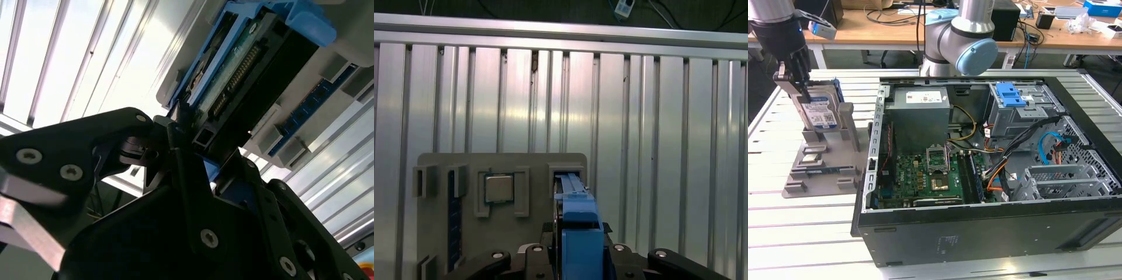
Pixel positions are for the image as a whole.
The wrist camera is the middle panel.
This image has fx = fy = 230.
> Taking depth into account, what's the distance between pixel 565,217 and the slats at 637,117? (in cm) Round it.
About 22 centimetres.
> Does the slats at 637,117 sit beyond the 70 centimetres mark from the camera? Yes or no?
No.
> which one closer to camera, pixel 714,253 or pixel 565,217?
Pixel 565,217.
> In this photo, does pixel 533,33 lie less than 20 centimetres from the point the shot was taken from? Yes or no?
No.
